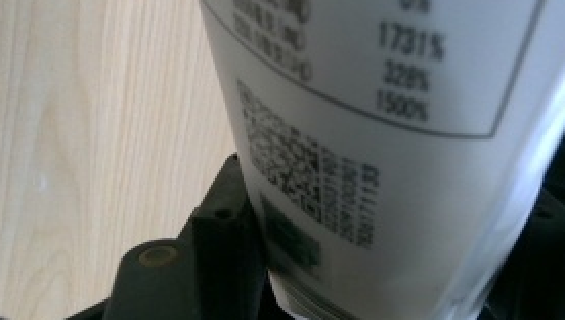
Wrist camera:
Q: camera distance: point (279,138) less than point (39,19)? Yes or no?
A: yes
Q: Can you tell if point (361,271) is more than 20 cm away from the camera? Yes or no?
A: no
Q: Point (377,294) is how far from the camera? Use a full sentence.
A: In this image, the depth of point (377,294) is roughly 7.4 cm.
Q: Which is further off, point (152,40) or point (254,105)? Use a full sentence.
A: As for point (152,40) and point (254,105), the farther away is point (152,40).
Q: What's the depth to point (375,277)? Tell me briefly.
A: Judging by eye, point (375,277) is 7.1 cm from the camera.
